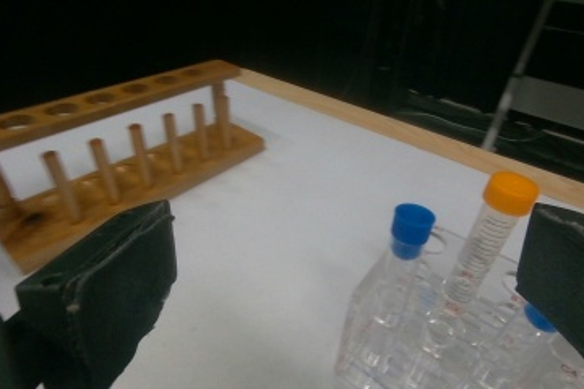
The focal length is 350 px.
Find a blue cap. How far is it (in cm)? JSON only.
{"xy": [414, 218], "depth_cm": 14.1}
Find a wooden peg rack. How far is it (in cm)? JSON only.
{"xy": [38, 224], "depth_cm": 26.4}
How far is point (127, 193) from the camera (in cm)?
29.9
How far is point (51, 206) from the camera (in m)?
0.28
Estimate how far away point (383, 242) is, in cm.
29.3
